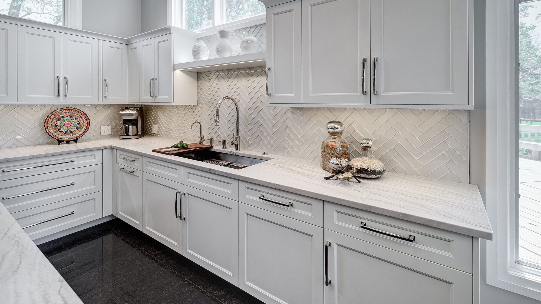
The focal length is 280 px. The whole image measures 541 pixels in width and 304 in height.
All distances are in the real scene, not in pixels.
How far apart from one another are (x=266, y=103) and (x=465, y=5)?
4.27 feet

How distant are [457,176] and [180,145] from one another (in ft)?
7.64

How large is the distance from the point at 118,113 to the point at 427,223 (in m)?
3.92

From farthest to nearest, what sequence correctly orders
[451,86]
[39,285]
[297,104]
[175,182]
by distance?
[175,182], [297,104], [451,86], [39,285]

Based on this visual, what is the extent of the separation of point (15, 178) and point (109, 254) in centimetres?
108

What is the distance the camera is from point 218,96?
2.94 metres

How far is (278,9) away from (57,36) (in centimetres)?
244

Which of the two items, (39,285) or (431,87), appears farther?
(431,87)

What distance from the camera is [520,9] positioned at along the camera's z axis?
1.48 metres

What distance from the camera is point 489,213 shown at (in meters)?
1.59

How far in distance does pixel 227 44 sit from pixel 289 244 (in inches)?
74.5

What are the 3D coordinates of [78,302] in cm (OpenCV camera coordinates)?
(-41, 32, 60)

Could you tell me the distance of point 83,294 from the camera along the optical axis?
201 cm

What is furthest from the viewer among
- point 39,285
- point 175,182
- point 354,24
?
point 175,182

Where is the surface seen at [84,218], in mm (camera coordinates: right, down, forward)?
(-1989, 709, 2969)

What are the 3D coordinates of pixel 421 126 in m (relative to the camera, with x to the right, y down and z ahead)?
(0.97, -0.16, 1.77)

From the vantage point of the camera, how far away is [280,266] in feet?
5.61

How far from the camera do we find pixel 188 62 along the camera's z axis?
9.40 ft

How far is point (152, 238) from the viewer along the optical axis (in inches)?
112

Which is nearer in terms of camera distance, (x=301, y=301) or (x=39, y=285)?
(x=39, y=285)

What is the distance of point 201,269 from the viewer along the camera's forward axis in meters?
2.34

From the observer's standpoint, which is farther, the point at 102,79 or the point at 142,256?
the point at 102,79

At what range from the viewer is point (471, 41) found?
1.33 meters
